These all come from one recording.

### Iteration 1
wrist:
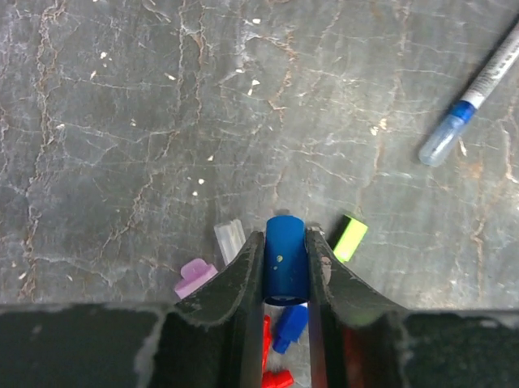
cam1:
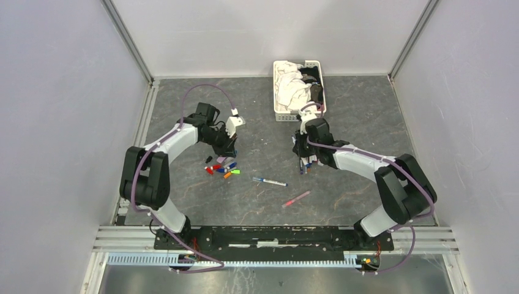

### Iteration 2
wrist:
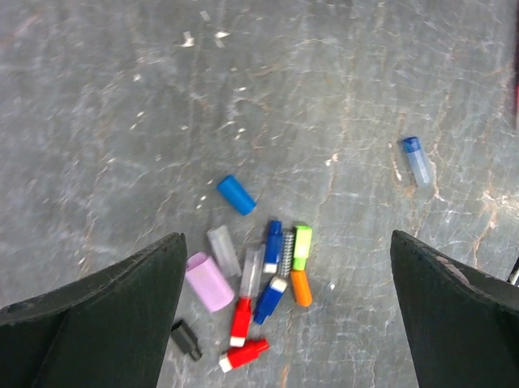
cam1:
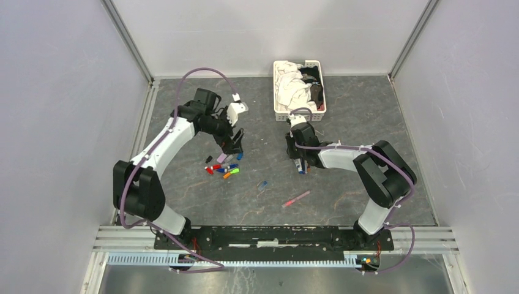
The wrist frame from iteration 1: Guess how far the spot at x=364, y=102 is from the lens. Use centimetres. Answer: 20
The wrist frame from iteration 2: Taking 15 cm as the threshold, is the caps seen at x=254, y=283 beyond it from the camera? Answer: yes
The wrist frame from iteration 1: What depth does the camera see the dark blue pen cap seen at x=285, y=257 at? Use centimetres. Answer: 12
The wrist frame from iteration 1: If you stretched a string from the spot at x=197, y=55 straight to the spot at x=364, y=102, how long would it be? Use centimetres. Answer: 10
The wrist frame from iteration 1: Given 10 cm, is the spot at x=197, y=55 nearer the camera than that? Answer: no
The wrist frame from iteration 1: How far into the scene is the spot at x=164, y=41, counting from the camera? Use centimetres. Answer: 18
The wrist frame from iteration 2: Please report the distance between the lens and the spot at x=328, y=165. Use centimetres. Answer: 28
